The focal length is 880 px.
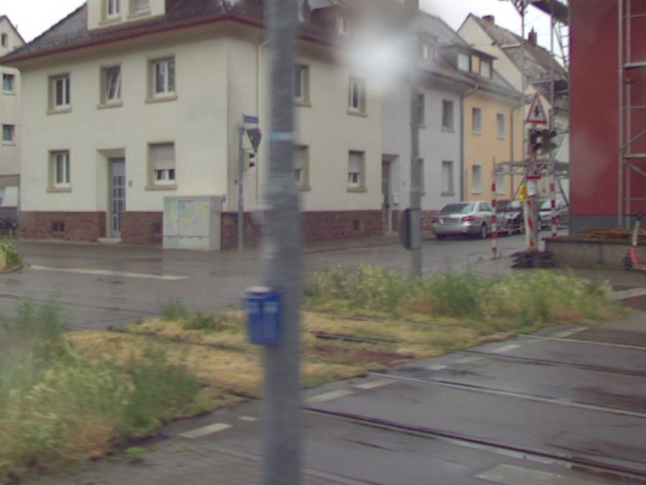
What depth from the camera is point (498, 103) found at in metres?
45.7

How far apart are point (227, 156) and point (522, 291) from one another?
16109 mm

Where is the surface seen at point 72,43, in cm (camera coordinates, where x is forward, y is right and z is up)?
(3044, -894, 687)

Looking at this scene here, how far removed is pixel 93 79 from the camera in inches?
1184

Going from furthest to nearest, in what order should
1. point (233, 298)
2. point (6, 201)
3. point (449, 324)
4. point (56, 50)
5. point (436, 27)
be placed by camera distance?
point (436, 27) > point (6, 201) > point (56, 50) > point (233, 298) > point (449, 324)

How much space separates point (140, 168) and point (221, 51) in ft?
16.4

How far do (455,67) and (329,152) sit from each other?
13.7m

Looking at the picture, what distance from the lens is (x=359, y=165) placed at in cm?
3391

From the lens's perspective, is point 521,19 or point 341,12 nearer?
point 521,19

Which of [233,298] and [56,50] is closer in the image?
[233,298]

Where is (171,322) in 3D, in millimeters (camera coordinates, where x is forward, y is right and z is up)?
(10540, -1833, -929)

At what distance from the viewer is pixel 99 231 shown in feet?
98.8

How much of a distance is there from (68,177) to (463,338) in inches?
975

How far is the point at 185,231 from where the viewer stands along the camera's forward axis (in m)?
26.8

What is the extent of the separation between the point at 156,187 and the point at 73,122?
4770 millimetres

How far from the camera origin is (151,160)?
28.6 m

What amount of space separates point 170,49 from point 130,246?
6497 millimetres

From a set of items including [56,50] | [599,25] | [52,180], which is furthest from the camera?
[52,180]

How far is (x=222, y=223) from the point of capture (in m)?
26.6

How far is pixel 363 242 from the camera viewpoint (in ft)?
109

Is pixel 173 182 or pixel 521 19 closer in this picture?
pixel 521 19

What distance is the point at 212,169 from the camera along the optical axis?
2688 centimetres

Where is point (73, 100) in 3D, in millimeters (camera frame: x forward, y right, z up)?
(30815, -8987, 4924)
